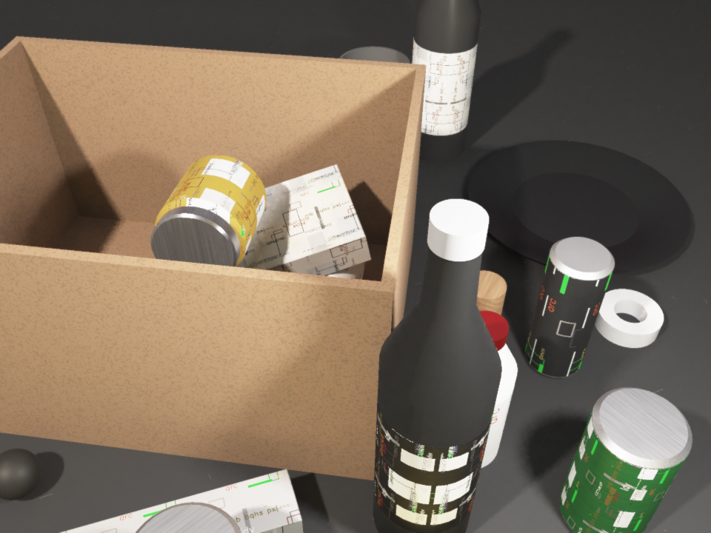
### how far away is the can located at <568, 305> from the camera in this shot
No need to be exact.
60 cm

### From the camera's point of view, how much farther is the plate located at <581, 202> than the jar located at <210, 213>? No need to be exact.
30 cm

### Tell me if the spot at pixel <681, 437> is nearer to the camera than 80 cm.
yes

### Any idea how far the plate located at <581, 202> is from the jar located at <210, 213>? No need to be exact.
49 cm

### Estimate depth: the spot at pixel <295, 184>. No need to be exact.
68 cm

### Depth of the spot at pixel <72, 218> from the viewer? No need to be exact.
82 cm

